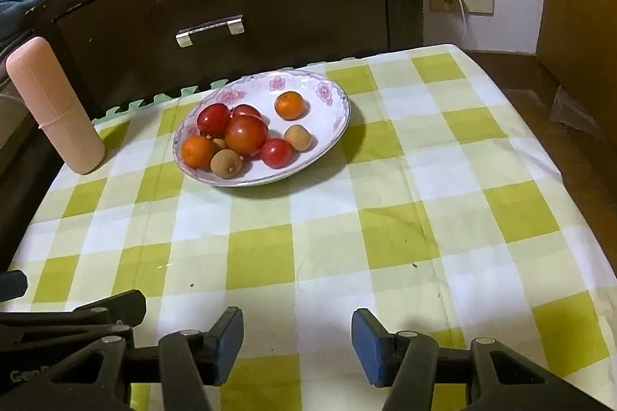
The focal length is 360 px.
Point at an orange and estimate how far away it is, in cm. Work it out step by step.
Location: (198, 150)
Endpoints: (190, 167), (204, 137)
Span in the image = sqrt((204 - 190)^2 + (167 - 137)^2) = 33 px
Real span ≈ 3.1 cm
Distance from the camera = focal length * real span / span in the image = 360 * 3.1 / 33 = 33.8 cm
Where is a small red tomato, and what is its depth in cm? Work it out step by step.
Location: (275, 151)
Endpoints: (269, 166), (283, 139)
Span in the image = sqrt((283 - 269)^2 + (166 - 139)^2) = 30 px
Real span ≈ 2.9 cm
Distance from the camera = focal length * real span / span in the image = 360 * 2.9 / 30 = 34.8 cm
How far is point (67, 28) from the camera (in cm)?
37.8
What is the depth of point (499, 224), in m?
0.260
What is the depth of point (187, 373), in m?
0.074
